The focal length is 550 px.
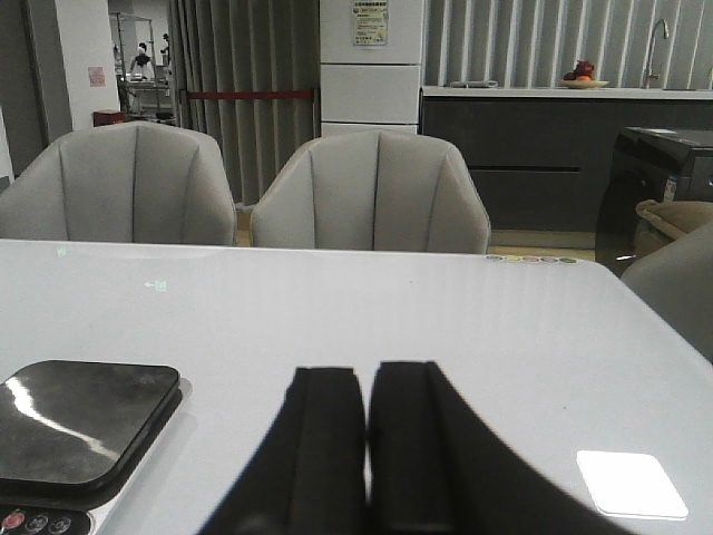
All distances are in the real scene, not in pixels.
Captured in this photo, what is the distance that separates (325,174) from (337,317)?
1.884 ft

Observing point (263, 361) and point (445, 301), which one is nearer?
point (263, 361)

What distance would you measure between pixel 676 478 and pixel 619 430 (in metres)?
0.058

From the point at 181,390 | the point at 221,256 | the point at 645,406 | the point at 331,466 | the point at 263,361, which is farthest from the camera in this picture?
the point at 221,256

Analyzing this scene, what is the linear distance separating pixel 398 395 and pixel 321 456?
29 millimetres

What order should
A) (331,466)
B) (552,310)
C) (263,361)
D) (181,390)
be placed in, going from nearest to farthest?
(331,466)
(181,390)
(263,361)
(552,310)

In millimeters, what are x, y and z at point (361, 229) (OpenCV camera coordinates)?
(18, -55, 1180)

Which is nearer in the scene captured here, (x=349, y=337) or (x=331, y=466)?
(x=331, y=466)

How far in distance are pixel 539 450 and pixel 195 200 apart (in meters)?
0.891

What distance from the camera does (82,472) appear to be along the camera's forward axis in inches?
13.56

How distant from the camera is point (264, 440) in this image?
0.331 ft

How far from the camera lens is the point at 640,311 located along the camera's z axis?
67.4 centimetres

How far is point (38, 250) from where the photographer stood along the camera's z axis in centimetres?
88.0

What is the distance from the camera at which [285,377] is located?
0.520 metres

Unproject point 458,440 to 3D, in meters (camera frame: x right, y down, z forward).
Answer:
(0.018, 0.032, 0.094)

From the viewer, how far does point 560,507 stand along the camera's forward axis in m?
0.075

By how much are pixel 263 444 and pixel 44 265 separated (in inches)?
33.01

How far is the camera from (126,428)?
1.260 ft

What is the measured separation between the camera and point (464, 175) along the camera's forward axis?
1086mm

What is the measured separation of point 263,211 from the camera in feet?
3.615

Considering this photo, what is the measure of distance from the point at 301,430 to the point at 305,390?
0.059ft

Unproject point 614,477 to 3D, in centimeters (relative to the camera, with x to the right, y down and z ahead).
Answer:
(18.8, 16.0, 39.8)

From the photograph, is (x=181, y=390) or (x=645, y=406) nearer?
(x=181, y=390)
